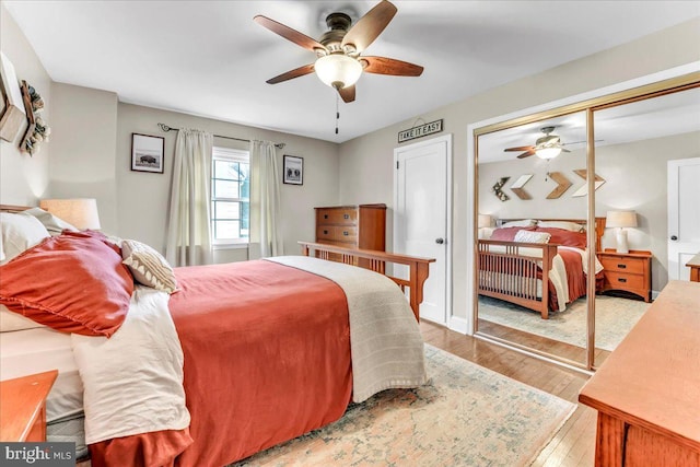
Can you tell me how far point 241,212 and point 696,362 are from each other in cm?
407

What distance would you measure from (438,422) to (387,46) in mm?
2405

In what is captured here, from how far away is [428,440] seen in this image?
1559mm

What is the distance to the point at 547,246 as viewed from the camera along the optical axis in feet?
8.67

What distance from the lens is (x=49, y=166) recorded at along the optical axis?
8.71 feet

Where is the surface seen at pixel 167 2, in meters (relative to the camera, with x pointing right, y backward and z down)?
(-1.03, -1.74, -1.30)

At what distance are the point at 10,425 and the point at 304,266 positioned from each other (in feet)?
5.49

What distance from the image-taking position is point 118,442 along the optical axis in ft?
3.41

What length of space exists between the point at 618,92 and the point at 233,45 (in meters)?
2.70

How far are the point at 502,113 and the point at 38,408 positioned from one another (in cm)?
329

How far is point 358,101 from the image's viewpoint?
3129 millimetres

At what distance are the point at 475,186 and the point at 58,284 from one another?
300 centimetres

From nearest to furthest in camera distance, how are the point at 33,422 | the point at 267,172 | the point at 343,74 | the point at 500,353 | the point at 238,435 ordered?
1. the point at 33,422
2. the point at 238,435
3. the point at 343,74
4. the point at 500,353
5. the point at 267,172

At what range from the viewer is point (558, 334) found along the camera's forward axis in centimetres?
265

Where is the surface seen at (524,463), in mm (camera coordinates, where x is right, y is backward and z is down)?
(804, -1420, 1058)

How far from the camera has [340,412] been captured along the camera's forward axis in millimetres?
1647

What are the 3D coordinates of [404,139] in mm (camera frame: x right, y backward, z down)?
(651, -3705, -1131)

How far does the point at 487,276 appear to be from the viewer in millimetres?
3025

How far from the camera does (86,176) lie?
2824 mm

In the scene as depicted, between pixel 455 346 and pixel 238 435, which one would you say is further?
pixel 455 346

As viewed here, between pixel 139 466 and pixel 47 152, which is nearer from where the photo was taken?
pixel 139 466

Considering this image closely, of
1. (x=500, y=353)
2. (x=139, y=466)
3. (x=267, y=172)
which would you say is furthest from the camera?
(x=267, y=172)
